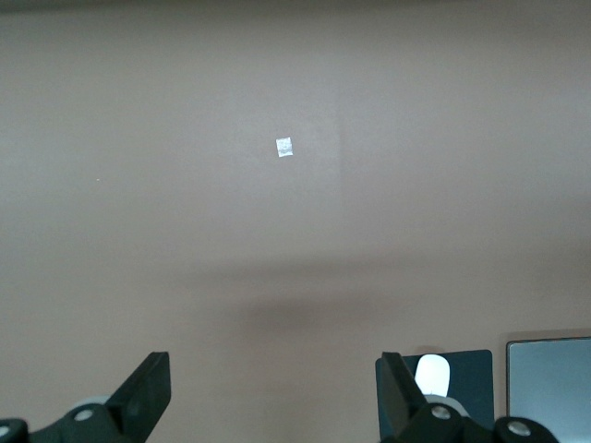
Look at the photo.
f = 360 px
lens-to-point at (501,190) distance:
60.0 cm.
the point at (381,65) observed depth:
58.1 cm.
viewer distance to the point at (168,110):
59.5 cm.
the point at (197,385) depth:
64.7 cm.
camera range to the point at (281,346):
63.6 cm.
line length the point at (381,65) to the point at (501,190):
29.0 cm.
